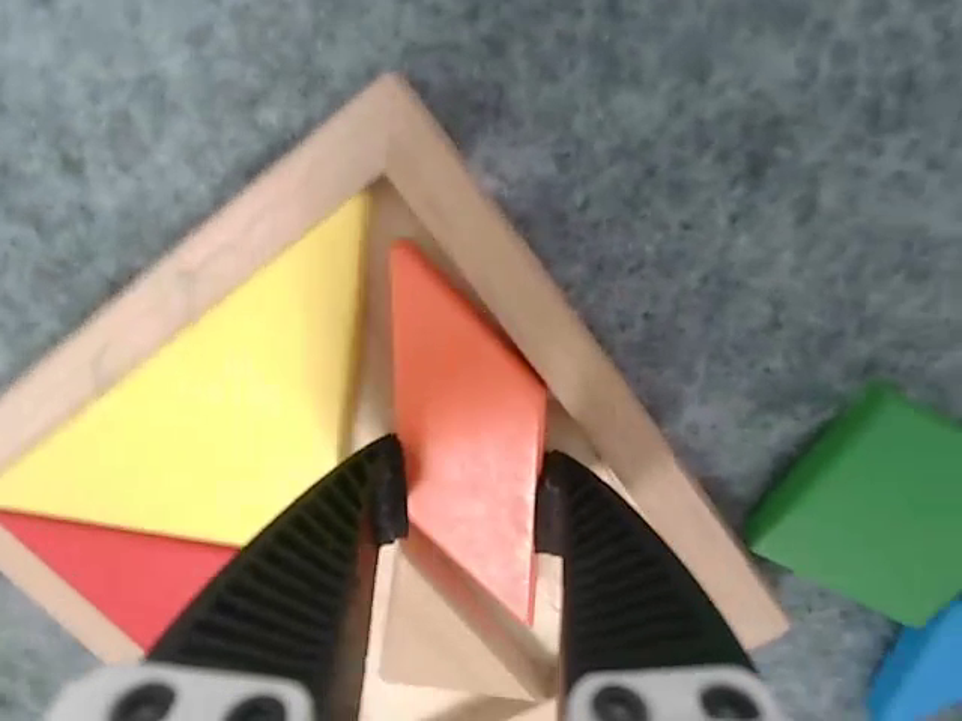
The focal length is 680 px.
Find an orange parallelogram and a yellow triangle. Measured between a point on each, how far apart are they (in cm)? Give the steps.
Orange parallelogram: at (459, 407), depth ≈ 11.6 cm
Yellow triangle: at (227, 422), depth ≈ 11.9 cm
Offset in the image plane ≈ 4.1 cm
Depth offset = 11.9 - 11.6 = 0.3 cm
Straight-line distance = sqrt(offset in the image plane^2 + depth offset^2) = sqrt(4.1^2 + 0.3^2) = 4.1 cm
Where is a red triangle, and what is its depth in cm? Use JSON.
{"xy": [105, 577], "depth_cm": 13.3}
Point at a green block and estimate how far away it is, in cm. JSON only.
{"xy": [872, 512], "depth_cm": 11.7}
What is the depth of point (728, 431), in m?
0.122
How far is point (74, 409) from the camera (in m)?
0.119
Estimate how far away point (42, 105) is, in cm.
10.9
